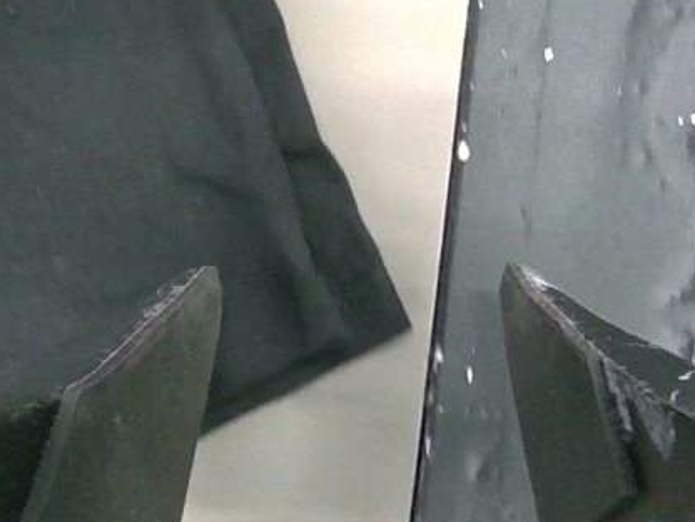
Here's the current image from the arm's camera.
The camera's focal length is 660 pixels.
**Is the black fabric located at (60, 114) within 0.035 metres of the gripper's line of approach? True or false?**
False.

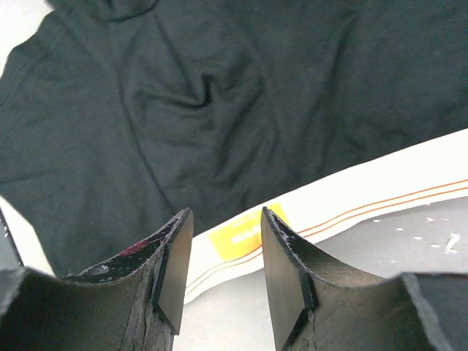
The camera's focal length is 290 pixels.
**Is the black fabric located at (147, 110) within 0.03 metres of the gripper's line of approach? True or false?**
False.

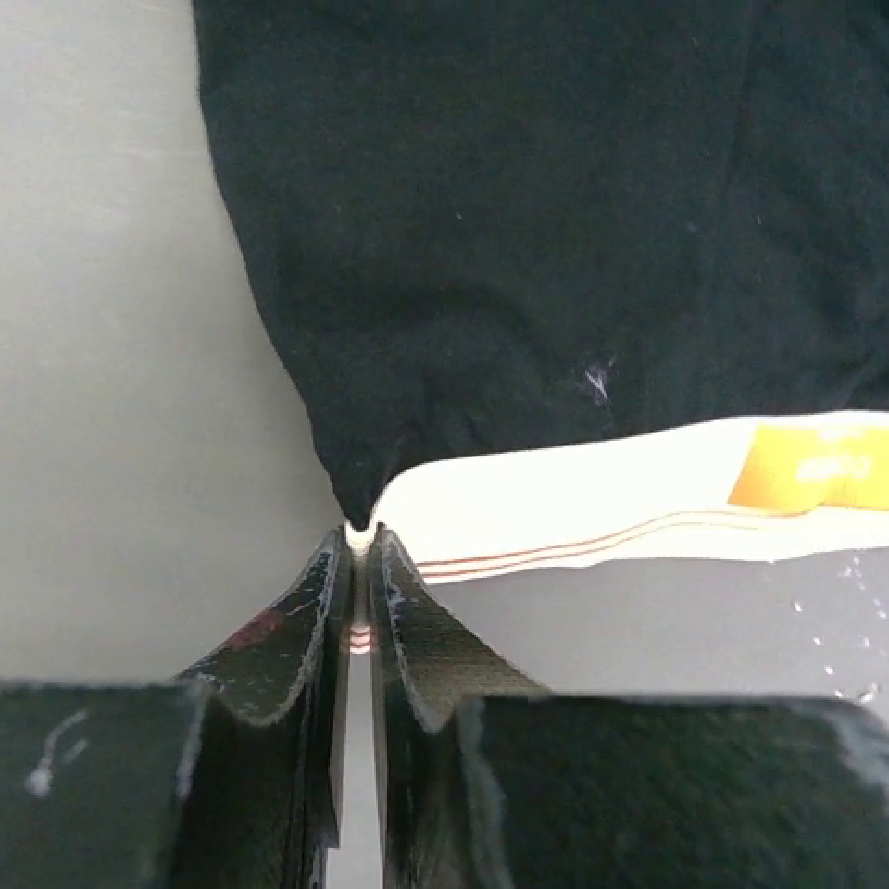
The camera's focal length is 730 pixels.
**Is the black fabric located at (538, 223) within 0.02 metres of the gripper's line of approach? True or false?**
False.

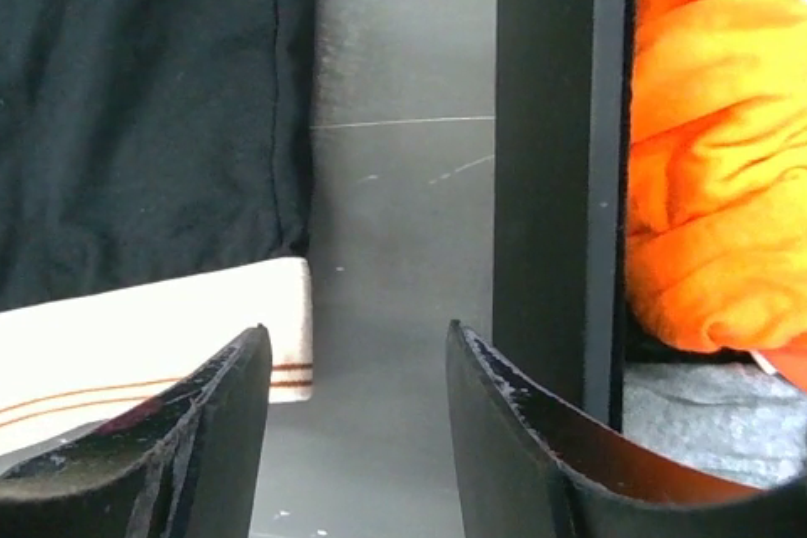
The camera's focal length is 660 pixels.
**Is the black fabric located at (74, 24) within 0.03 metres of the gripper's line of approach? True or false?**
False.

